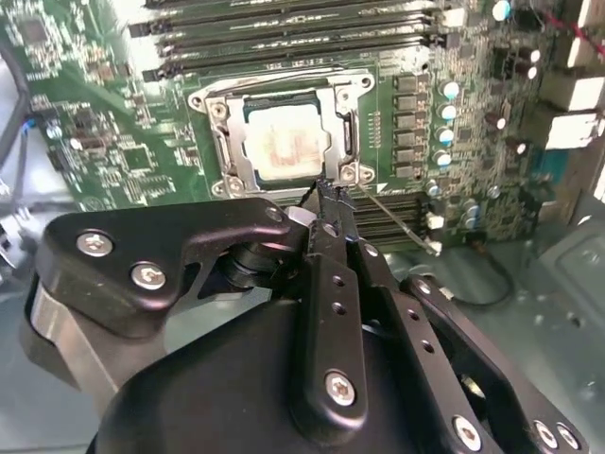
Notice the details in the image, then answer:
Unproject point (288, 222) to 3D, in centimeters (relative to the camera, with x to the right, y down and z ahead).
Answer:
(-0.4, -0.1, 11.3)

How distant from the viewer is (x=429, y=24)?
7.23 inches

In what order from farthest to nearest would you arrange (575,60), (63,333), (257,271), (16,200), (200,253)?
(16,200), (575,60), (257,271), (200,253), (63,333)

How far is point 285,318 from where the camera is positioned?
82 mm

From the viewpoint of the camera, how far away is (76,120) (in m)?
0.213

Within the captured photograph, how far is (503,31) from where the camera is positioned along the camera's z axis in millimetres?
190

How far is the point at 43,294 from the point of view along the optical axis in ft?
0.226

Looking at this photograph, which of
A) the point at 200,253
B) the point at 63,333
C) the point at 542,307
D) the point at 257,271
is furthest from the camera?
the point at 542,307

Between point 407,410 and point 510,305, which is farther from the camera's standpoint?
point 510,305

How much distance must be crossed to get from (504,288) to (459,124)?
0.336ft

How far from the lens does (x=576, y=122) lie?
0.187m

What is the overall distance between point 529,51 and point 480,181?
78 millimetres

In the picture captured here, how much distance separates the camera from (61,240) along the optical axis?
0.219ft

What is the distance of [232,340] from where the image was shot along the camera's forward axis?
0.070 m

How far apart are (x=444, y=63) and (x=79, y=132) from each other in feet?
0.676

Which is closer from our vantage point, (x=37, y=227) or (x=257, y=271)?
(x=257, y=271)

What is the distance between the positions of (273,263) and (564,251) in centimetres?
17.4

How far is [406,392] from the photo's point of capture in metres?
0.074

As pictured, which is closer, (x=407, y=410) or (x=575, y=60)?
(x=407, y=410)

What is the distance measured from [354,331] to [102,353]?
47 mm

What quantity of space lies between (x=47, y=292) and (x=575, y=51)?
0.236m

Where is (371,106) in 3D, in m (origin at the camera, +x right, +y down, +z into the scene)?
(0.040, -0.067, 0.211)

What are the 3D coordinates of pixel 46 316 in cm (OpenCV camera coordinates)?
(-4.8, 1.7, 7.0)
